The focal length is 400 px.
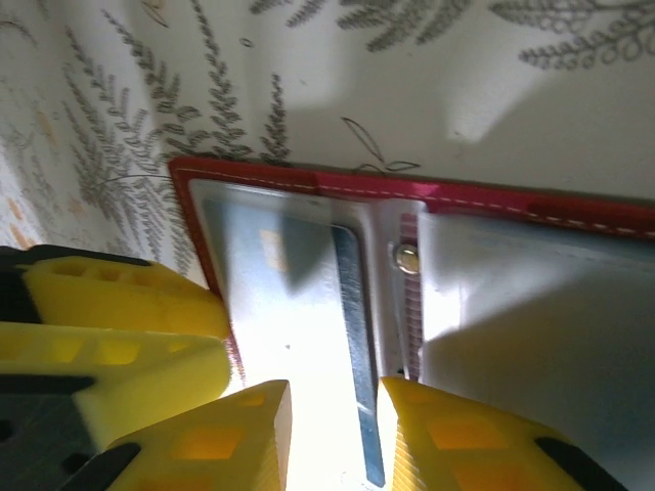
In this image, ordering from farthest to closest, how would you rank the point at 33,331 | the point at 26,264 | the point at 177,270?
the point at 177,270 > the point at 26,264 > the point at 33,331

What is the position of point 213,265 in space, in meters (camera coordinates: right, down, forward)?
(-0.038, 0.007, 0.130)

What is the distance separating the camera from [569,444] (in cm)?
6.1

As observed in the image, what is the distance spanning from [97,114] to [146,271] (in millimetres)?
61

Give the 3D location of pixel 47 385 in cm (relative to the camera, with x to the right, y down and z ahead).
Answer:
(-5.9, 2.9, 8.3)

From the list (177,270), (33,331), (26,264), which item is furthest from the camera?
(177,270)

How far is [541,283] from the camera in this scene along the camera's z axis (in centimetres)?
6.4

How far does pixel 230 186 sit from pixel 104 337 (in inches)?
1.98

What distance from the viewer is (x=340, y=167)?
0.09 m

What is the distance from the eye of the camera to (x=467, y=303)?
0.07m

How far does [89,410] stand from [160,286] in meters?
0.06

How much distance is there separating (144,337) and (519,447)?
0.298ft

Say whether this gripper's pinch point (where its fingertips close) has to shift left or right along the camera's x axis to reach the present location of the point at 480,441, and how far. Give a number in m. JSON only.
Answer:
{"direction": "right", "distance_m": 0.024}

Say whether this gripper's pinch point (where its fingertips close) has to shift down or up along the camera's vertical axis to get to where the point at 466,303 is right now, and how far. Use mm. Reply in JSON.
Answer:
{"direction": "up", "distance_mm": 25}

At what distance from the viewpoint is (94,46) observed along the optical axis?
0.13 meters

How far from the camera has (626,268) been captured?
5.6 centimetres

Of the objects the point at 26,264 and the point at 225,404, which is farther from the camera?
the point at 26,264

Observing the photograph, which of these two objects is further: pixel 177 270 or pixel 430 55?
pixel 177 270

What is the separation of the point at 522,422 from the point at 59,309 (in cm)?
13.2

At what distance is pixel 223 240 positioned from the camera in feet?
0.38

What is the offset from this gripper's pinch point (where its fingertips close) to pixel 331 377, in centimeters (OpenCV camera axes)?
(-0.1, 0.3, 2.3)

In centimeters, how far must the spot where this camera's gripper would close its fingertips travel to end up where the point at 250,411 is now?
2.6

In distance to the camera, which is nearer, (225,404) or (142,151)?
(225,404)

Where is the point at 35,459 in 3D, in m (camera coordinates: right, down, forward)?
(-0.062, 0.045, 0.084)

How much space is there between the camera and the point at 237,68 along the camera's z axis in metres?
0.09

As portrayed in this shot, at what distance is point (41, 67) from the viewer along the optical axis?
0.16m

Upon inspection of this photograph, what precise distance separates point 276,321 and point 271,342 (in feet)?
0.04
